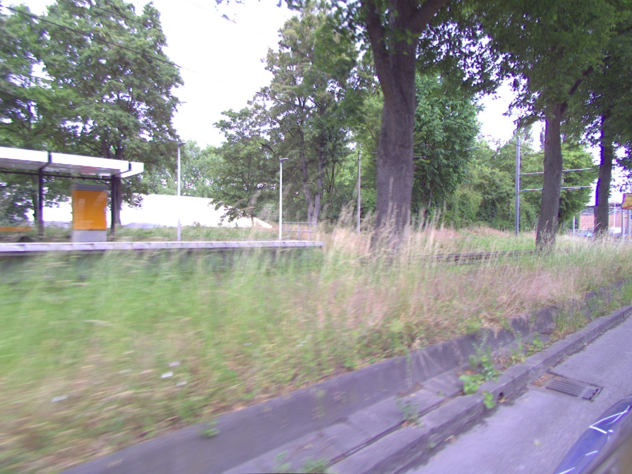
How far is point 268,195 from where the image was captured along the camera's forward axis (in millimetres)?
25109

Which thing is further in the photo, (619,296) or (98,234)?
(98,234)

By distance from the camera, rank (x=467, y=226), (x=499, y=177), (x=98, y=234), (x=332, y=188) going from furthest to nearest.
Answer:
(x=499, y=177) → (x=467, y=226) → (x=332, y=188) → (x=98, y=234)

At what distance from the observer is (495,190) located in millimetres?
42542

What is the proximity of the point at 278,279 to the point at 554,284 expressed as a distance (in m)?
4.69

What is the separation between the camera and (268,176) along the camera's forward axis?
26217 millimetres

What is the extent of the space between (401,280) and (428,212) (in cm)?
2814

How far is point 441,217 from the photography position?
113 ft

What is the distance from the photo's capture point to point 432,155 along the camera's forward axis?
29.3 meters

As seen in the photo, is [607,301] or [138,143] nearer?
[607,301]

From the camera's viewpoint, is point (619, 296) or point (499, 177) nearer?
point (619, 296)

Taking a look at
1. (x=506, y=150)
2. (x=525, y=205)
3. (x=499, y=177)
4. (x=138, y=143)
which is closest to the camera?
(x=138, y=143)

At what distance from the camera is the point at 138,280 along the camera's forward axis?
3.23 meters

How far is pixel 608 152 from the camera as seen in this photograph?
1846cm

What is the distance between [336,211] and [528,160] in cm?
3751

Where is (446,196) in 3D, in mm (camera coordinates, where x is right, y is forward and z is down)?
(11023, 34160, -3272)

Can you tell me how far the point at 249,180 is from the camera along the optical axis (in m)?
25.3

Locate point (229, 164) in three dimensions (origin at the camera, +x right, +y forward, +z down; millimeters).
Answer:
(-5163, 22875, -4118)

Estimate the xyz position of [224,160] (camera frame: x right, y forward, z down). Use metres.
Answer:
(-6.19, 26.09, -5.01)

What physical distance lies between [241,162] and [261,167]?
3.26 metres

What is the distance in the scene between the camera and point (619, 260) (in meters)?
10.3

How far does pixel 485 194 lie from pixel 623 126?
30458 millimetres

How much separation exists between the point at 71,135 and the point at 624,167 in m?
26.7
